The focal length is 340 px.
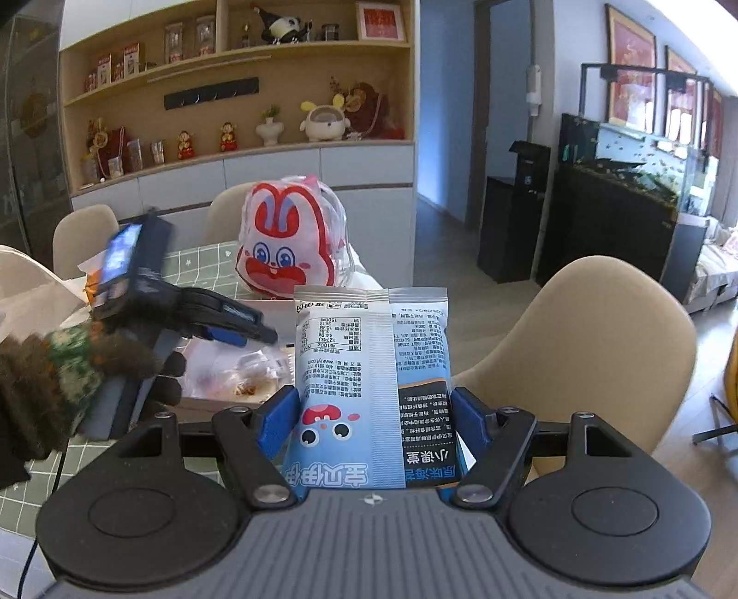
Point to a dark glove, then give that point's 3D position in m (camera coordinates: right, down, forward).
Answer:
(169, 368), at (-0.183, 0.052, 0.269)

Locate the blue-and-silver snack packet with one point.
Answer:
(374, 383)

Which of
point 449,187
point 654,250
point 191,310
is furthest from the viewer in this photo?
point 449,187

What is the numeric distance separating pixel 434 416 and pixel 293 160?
57.26 inches

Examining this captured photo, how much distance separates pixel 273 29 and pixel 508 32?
207.4 centimetres

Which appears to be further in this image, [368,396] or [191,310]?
[191,310]

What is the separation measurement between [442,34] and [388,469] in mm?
3376

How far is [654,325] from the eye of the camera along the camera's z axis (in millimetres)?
403

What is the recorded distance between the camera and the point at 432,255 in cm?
272.3

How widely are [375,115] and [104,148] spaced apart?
1.438 m

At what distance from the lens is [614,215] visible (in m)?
1.504

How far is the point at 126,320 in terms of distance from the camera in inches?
8.60

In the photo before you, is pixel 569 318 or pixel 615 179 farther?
pixel 615 179

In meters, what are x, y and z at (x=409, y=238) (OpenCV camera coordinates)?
(0.180, -0.356, 1.668)

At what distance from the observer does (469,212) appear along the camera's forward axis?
3.161 m

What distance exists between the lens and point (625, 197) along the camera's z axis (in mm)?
1394

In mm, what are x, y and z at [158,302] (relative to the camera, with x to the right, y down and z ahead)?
(-165, -7, 230)

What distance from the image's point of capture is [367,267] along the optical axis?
5.579 feet

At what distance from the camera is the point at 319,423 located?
0.401 feet
